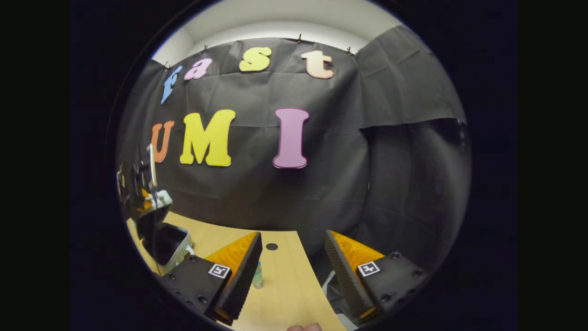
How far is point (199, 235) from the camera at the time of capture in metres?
0.579

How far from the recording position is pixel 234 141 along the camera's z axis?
0.679 meters

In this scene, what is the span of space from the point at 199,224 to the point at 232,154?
1.579 feet

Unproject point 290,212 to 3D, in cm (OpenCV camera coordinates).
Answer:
(-1.6, 25.9, 72.5)

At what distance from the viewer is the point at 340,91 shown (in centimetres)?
71.9

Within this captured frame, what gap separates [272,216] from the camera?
719mm

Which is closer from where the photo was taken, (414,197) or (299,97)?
(414,197)

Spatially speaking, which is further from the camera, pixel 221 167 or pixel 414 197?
pixel 221 167

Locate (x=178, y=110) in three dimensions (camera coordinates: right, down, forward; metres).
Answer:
(-0.640, -0.373, 0.626)

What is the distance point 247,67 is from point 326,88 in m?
0.457

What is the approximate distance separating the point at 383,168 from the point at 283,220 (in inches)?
23.05

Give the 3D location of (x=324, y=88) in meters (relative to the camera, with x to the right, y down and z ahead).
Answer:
(0.157, -0.463, 0.700)

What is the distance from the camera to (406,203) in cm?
52.6

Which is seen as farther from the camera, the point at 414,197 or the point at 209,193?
the point at 209,193

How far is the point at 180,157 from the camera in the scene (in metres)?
0.651

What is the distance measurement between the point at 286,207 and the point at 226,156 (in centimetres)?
40.2

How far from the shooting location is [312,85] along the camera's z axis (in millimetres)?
697

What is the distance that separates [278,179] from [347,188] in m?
0.351

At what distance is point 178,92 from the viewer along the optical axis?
2.037ft

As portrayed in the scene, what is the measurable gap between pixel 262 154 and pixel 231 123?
0.778 ft

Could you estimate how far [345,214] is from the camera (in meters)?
0.763
